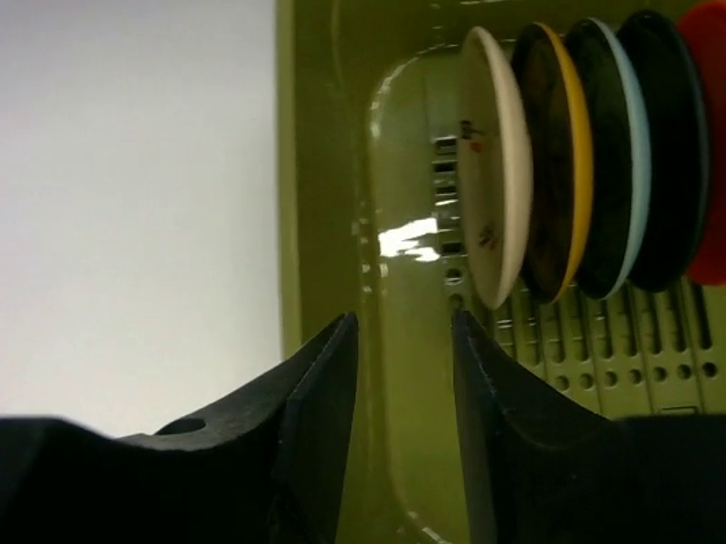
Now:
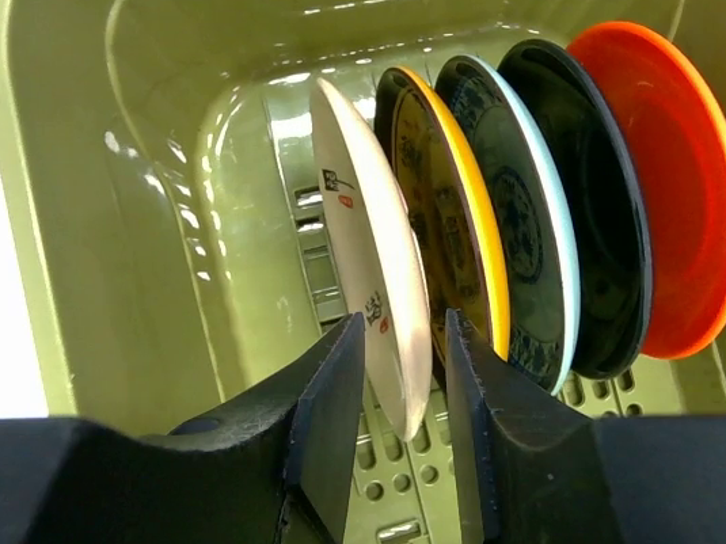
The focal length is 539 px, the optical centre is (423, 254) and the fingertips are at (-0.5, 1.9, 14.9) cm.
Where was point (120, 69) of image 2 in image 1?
[340, 28]
